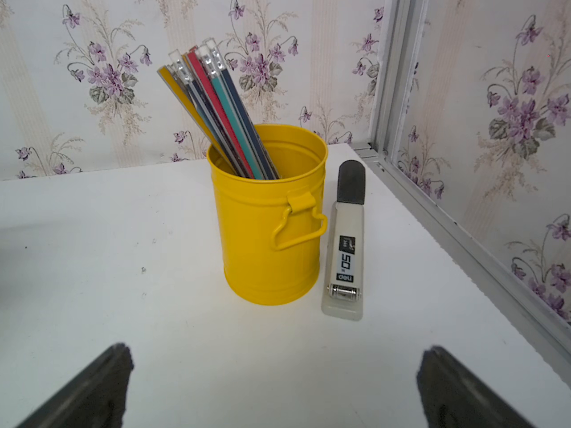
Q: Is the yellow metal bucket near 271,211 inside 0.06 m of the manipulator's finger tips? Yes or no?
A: no
